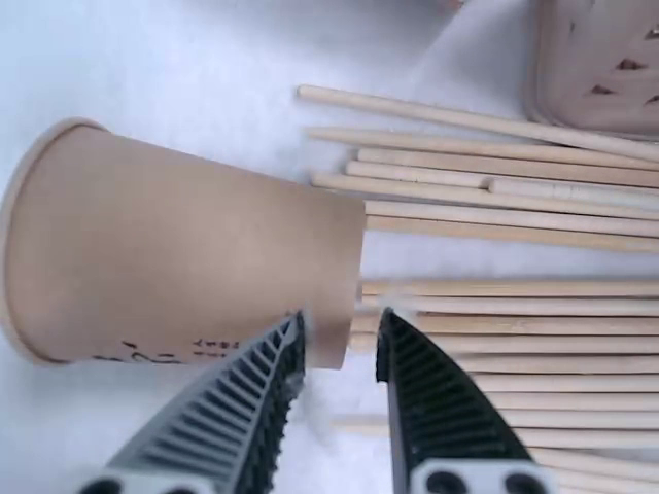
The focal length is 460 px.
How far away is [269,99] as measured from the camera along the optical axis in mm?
180

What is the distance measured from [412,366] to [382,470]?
80 mm

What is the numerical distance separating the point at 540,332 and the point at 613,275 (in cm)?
3.2

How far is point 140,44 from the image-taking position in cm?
19.0

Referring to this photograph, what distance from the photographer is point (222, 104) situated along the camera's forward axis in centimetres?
18.2

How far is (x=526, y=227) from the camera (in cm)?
16.3

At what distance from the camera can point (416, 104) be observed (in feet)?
0.56

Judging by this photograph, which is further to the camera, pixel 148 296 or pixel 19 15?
pixel 19 15

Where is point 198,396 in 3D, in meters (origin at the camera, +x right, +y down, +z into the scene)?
(-0.026, 0.030, 0.094)

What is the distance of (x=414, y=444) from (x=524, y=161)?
119mm

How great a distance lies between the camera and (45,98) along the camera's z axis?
7.57 inches

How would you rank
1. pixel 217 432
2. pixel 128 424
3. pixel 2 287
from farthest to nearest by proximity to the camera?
1. pixel 128 424
2. pixel 2 287
3. pixel 217 432

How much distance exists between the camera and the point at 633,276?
16.1cm

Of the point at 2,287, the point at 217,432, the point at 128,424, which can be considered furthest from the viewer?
the point at 128,424

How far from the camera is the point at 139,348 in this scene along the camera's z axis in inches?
5.35

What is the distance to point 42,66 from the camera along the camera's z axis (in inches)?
7.65

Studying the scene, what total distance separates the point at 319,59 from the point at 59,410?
0.17m

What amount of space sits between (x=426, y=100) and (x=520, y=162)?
0.133 ft

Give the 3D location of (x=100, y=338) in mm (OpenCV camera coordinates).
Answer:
(-66, 25, 134)

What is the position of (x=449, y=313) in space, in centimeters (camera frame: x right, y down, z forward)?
(4.2, 2.3, 16.5)

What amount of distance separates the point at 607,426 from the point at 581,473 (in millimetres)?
18

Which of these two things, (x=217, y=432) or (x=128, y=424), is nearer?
(x=217, y=432)
